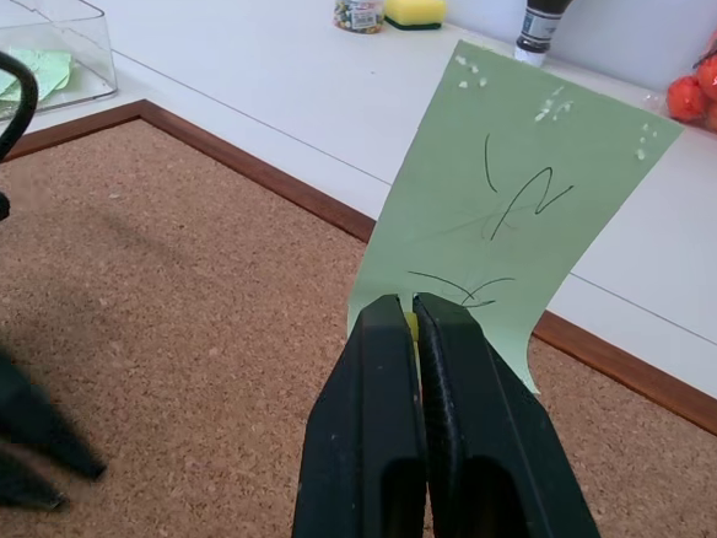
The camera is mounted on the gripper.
Of the green note located at (x=512, y=205) and point (x=650, y=444), the more distant from the viewpoint is point (x=650, y=444).
Along the camera's viewing axis, point (x=716, y=505) is 16.7 cm out.
Point (x=354, y=5) sits deeper in the scene than point (x=151, y=163), by 27.0 cm.
Looking through the camera, point (x=424, y=193) is about 10.2 cm away.
The real-world distance between point (x=424, y=193) and the green note located at (x=512, y=205) is approximately 2.0 cm.
